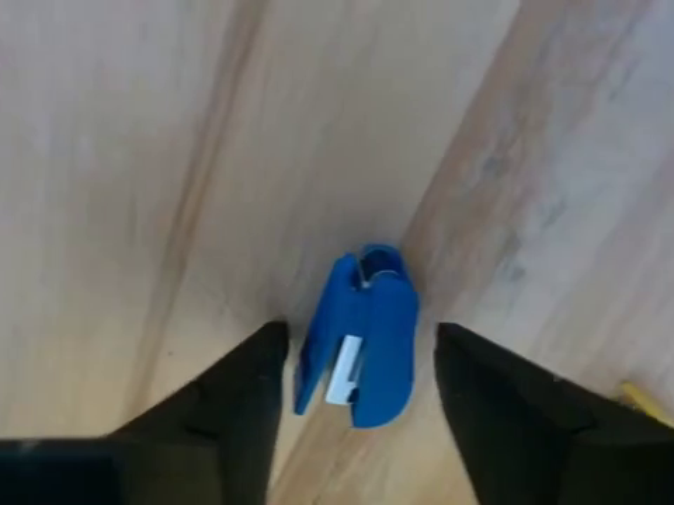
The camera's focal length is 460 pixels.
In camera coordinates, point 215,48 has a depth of 7.7 centimetres.
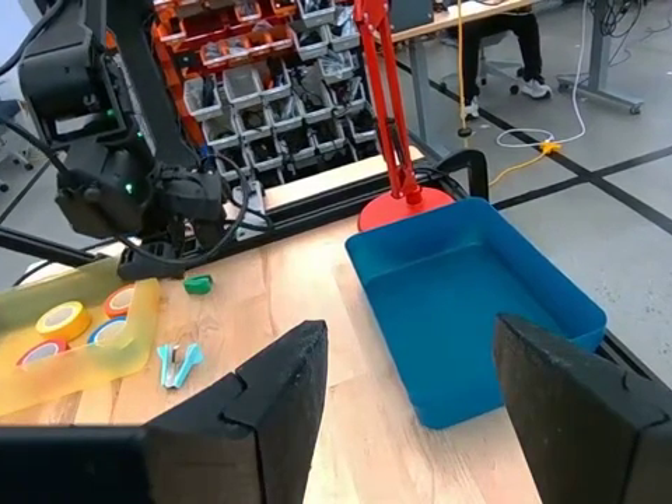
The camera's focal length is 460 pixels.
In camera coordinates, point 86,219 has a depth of 41.9 centimetres.
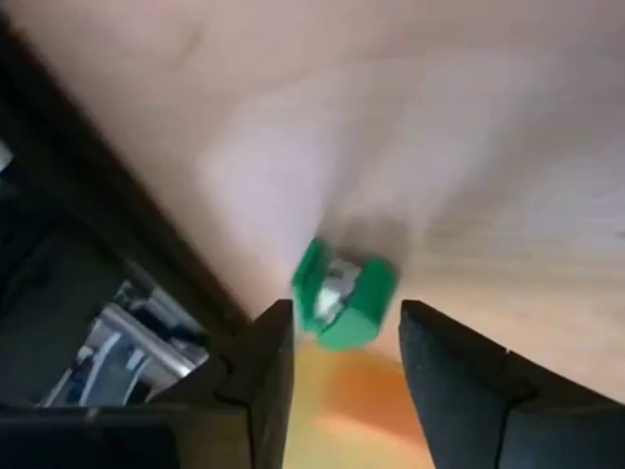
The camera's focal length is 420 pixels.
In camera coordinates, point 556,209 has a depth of 8.5 centimetres.
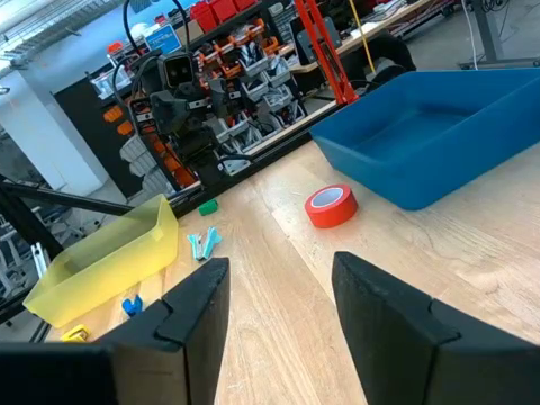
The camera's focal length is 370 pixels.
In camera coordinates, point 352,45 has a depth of 246.5 centimetres.
